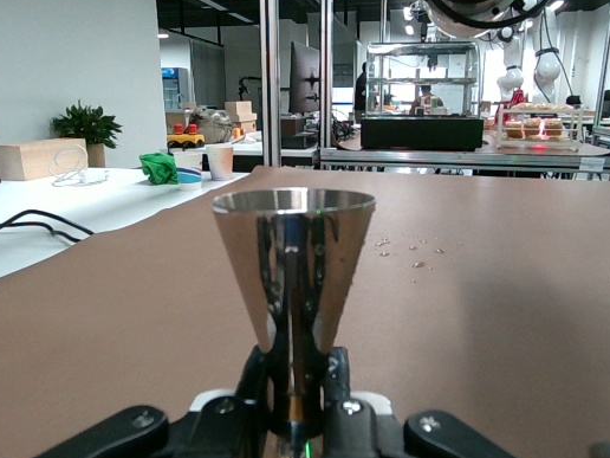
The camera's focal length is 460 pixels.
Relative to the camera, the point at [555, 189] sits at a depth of 98.1 cm.
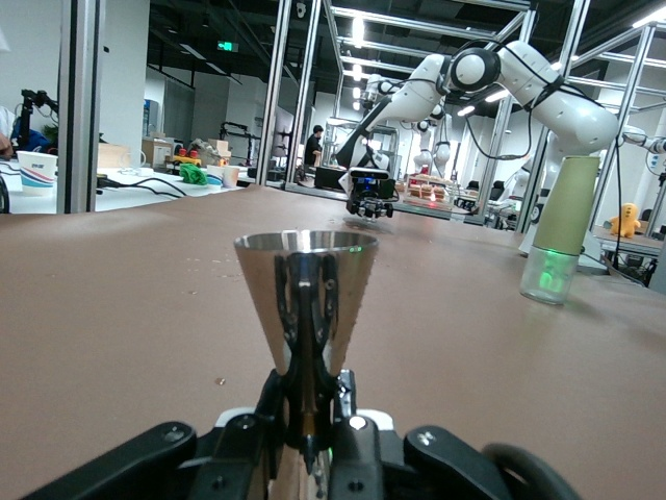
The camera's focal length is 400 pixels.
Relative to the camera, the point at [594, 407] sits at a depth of 33.3 cm.
